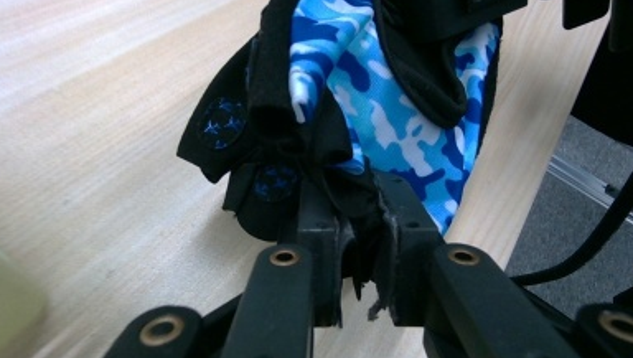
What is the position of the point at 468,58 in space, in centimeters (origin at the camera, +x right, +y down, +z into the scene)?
(5.8, -4.6, 13.4)

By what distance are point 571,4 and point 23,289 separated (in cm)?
20.3

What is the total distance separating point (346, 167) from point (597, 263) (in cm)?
117.7

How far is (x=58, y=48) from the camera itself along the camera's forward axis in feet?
0.526

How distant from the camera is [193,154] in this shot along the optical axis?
0.097 m

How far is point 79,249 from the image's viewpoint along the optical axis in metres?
0.118

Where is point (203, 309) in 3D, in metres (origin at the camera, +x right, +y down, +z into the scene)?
(-0.036, 0.042, 0.115)

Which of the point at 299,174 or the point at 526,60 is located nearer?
the point at 299,174

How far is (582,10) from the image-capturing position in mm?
135

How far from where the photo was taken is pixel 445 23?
0.398 feet

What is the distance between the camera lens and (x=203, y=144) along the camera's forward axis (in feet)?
0.314

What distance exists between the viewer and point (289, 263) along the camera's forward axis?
6.6cm

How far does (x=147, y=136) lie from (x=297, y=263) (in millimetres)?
108

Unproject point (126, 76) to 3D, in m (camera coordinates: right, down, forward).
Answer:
(-0.084, -0.045, 0.159)

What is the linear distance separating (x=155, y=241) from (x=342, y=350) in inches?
2.85

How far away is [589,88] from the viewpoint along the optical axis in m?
1.036

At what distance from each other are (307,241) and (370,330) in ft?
0.208

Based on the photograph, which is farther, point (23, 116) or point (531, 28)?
point (531, 28)

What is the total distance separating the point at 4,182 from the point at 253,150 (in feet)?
0.316

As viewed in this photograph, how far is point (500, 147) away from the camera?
0.592 ft

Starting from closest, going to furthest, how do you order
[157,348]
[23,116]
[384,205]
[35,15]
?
[157,348]
[384,205]
[23,116]
[35,15]

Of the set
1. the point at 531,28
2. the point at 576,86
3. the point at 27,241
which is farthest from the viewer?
the point at 531,28

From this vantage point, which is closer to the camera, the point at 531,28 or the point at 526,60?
the point at 526,60
